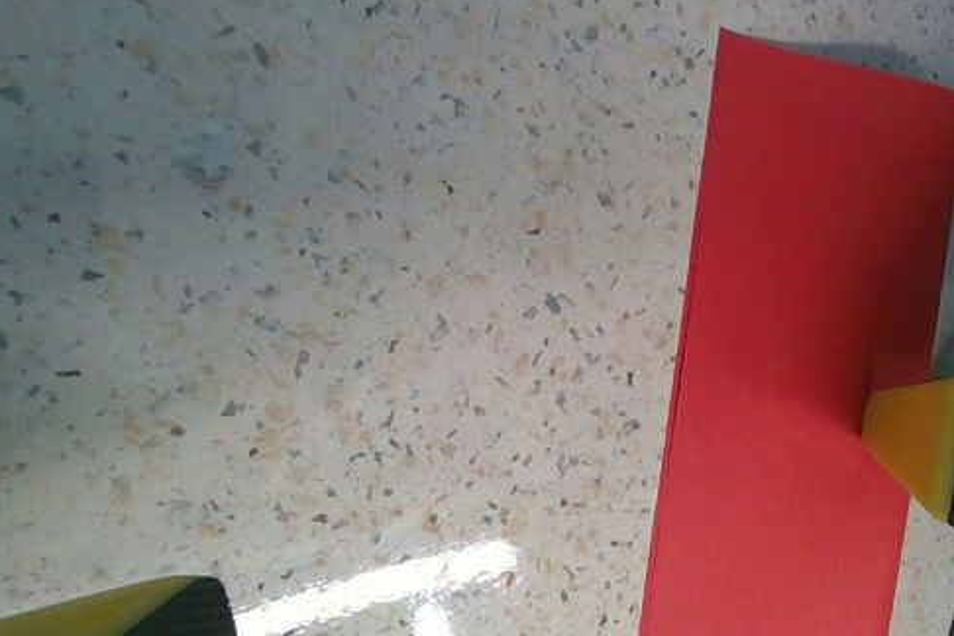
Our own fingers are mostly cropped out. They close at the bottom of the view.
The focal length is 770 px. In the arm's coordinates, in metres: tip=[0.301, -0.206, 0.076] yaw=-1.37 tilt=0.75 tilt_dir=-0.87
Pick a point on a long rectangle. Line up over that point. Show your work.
Long rectangle: pixel (795, 417)
Where the gripper would land: (369, 478)
Gap right in the picture ≈ 0.123 m
Gap up in the picture ≈ -0.006 m, after correcting for the viewing angle (in raw pixels, the point is above the landing spot)
Picture right, in the arm's axes = (cos(yaw), sin(yaw)) = (cos(-1.37), sin(-1.37)) = (0.199, -0.980)
Picture up, in the arm's axes = (-sin(yaw), cos(yaw)) = (0.980, 0.199)
Move = gap right × picture right + gap up × picture up = 0.123 × (0.199, -0.980) + (-0.006) × (0.980, 0.199) = (0.019, -0.122) m
Goal = tip + move = (0.301, -0.206) + (0.019, -0.122) = (0.320, -0.328) m
Distance to move = √(0.019² + (-0.122)²) = 0.123 m
Lined up to begin with (within 0.02 m)? 0.123 ≥ 0.02, so no
